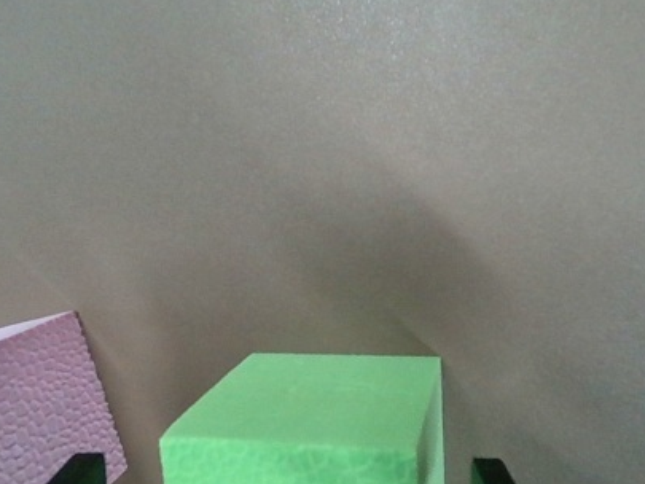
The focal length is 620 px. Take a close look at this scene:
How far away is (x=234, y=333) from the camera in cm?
19.8

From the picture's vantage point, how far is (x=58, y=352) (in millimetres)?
200

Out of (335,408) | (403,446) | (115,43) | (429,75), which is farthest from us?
(115,43)

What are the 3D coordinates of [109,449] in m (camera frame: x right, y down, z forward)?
(-0.073, 0.072, 0.211)

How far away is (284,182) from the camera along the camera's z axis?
18.6cm

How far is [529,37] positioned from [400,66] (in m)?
0.034

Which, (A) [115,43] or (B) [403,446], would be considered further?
(A) [115,43]

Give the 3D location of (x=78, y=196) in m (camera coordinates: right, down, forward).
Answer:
(-0.081, -0.015, 0.205)

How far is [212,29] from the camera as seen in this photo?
0.602ft

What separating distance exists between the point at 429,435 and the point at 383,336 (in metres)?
0.041

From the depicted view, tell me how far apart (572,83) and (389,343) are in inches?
3.48

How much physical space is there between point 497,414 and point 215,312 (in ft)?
0.303

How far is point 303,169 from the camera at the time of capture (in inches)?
7.23

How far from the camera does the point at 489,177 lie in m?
0.170

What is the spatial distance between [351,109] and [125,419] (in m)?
0.132

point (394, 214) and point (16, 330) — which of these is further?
point (16, 330)

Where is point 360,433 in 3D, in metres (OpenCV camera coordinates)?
(0.008, 0.042, 0.134)

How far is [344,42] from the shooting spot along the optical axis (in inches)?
6.87

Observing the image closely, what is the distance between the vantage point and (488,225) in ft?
0.566

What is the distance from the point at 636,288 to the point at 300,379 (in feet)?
0.311

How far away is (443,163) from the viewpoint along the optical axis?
0.567 feet

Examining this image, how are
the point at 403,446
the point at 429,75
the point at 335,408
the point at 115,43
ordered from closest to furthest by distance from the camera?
the point at 403,446 → the point at 335,408 → the point at 429,75 → the point at 115,43

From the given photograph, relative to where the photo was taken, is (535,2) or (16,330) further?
(16,330)
